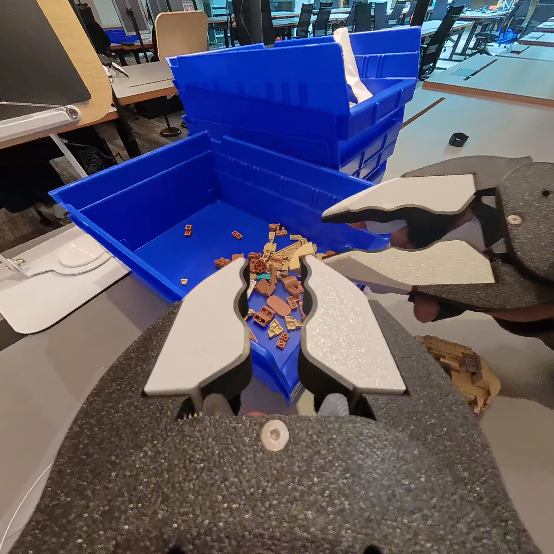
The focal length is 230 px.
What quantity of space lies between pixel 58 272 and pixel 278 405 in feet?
1.148

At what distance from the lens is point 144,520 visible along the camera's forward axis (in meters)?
0.039

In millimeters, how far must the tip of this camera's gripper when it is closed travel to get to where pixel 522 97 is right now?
1712

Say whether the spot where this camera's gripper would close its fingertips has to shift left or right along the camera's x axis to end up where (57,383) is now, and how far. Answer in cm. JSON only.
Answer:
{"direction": "left", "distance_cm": 22.4}

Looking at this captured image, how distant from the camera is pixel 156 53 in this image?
2.300 metres

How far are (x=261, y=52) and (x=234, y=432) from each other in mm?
325

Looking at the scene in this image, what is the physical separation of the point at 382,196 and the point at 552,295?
0.329 ft

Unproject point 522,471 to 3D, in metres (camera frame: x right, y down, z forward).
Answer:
(0.205, 0.162, 0.194)

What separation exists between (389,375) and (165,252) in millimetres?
320

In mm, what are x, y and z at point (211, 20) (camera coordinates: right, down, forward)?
(-1265, -4953, 4480)

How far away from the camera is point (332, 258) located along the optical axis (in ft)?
0.502

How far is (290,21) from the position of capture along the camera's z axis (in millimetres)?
4172

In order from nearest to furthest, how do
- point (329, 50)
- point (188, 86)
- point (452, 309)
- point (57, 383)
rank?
point (452, 309)
point (329, 50)
point (57, 383)
point (188, 86)

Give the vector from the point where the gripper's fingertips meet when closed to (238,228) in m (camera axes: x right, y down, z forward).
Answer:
(-0.058, -0.064, 0.208)

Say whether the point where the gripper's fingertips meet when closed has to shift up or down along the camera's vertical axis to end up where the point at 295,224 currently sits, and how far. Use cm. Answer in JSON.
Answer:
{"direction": "up", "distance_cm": 6.5}

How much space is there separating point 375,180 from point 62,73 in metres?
0.462

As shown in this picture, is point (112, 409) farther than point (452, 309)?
No

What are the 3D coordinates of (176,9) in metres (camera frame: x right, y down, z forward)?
(-0.754, -1.998, 1.739)

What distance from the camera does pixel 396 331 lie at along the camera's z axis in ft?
0.262

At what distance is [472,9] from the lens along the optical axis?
14.900ft

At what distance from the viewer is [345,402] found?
59 millimetres

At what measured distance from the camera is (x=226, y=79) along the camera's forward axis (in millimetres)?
287

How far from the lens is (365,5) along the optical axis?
3305 millimetres

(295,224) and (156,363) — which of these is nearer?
(156,363)

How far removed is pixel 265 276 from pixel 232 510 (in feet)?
0.816

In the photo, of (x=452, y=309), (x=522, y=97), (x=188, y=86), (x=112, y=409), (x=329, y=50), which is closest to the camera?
(x=112, y=409)

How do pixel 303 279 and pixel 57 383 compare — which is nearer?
pixel 303 279
